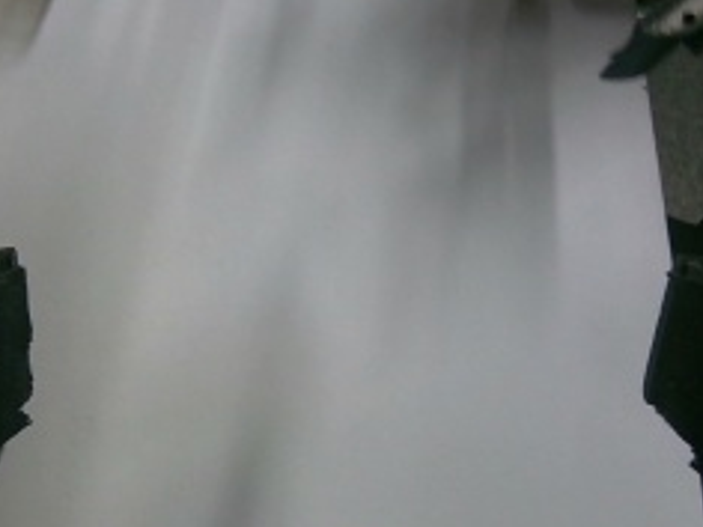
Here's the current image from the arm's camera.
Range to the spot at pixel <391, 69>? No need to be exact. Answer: about 269 millimetres
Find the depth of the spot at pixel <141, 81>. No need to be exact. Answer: about 237 millimetres
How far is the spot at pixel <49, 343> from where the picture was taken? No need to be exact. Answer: about 190 millimetres
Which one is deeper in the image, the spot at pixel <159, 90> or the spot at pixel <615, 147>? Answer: the spot at pixel <615, 147>
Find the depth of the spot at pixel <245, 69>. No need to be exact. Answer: about 251 millimetres
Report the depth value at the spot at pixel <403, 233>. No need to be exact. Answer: about 238 millimetres
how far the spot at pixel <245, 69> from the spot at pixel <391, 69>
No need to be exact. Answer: about 61 millimetres
